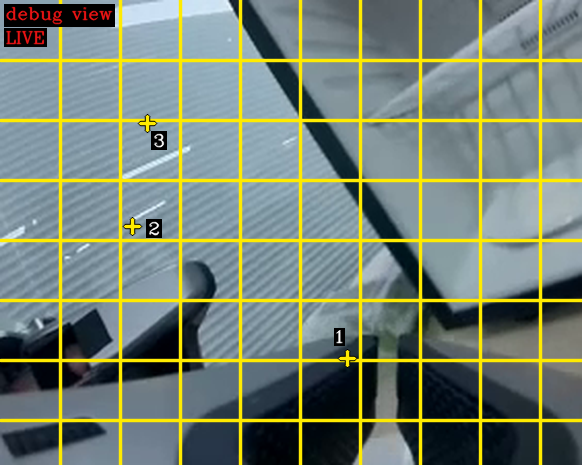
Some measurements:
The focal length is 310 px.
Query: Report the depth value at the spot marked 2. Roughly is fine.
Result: ~729 mm.
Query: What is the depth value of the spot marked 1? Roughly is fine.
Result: ~94 mm.
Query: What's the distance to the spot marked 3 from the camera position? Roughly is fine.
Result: ~788 mm.
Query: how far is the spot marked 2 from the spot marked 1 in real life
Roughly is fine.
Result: ~741 mm.
